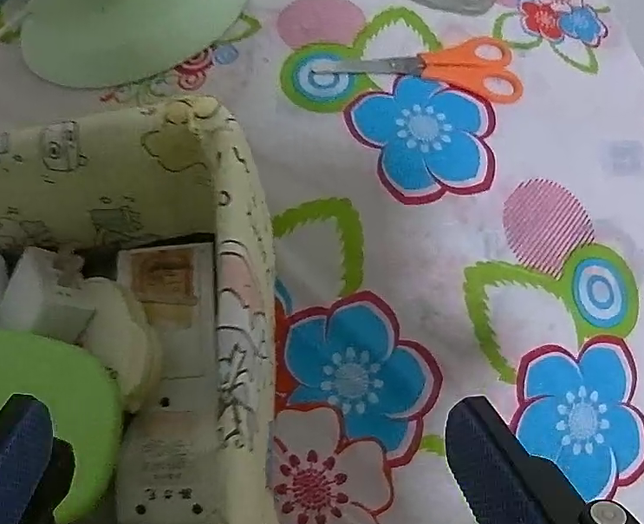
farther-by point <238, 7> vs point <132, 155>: 0.144 m
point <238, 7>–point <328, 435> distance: 0.270 m
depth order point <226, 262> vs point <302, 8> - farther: point <302, 8>
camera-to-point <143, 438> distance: 0.196 m
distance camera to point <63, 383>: 0.175 m
